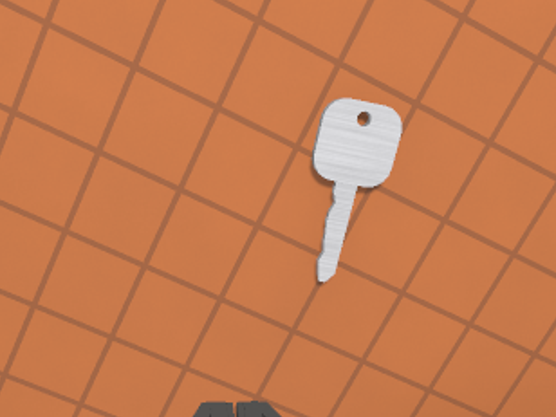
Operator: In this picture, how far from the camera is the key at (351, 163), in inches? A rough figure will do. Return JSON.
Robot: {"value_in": 8}
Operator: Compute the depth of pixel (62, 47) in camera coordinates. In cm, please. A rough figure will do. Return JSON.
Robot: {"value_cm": 18}
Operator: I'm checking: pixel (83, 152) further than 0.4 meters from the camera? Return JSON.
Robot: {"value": false}
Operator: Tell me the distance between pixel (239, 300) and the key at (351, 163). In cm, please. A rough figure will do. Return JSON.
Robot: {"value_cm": 5}
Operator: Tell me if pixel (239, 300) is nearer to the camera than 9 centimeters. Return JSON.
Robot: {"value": false}
